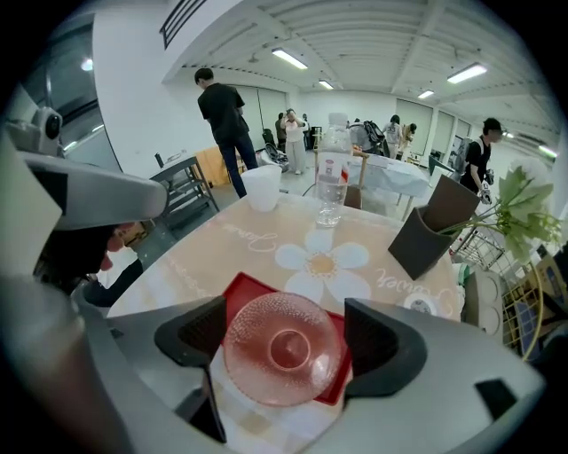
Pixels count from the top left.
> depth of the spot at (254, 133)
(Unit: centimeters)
309.8
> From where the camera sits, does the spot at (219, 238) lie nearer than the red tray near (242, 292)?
No.
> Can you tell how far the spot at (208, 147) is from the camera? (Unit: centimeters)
228.9
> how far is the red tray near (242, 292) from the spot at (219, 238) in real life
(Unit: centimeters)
16.3
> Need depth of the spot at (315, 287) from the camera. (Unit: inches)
7.7
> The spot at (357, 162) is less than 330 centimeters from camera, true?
Yes.
